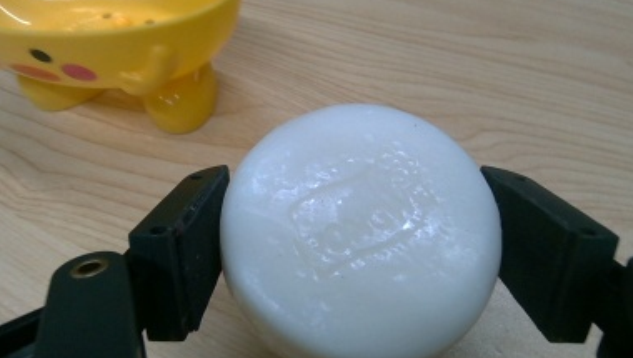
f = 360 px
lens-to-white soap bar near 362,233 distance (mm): 72
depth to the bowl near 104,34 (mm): 105
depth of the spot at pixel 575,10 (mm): 196
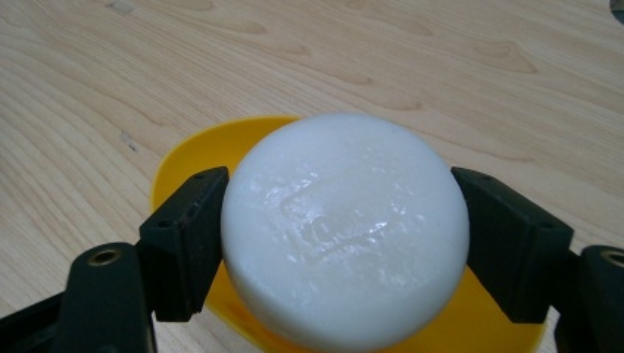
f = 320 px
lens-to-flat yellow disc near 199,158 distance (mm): 119
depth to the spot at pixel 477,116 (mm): 180
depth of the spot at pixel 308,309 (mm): 67
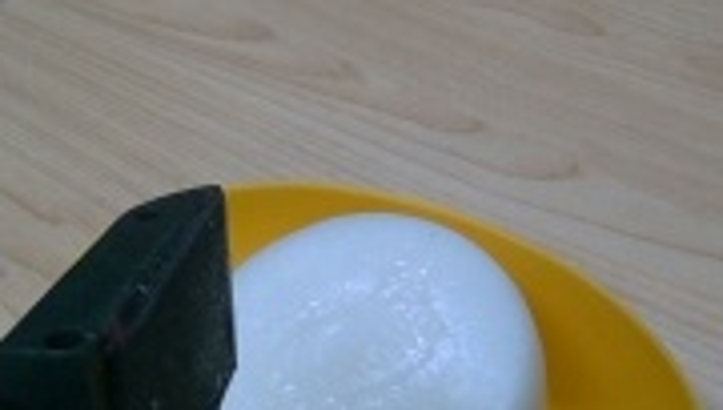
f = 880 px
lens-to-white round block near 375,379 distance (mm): 148
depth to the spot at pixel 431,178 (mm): 255
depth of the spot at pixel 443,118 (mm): 268
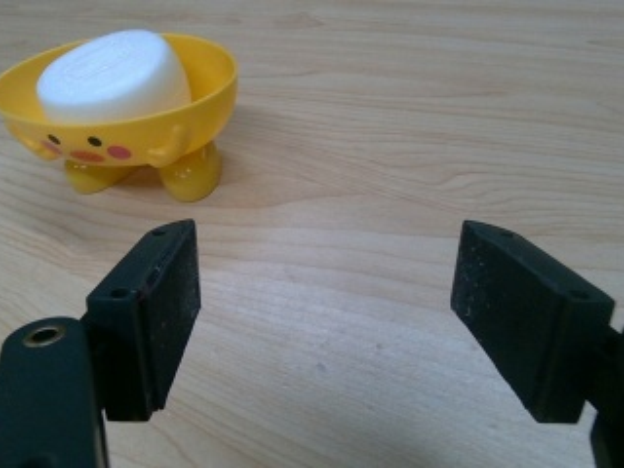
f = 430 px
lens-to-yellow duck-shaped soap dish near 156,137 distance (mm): 175
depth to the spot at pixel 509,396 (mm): 144
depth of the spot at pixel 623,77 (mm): 239
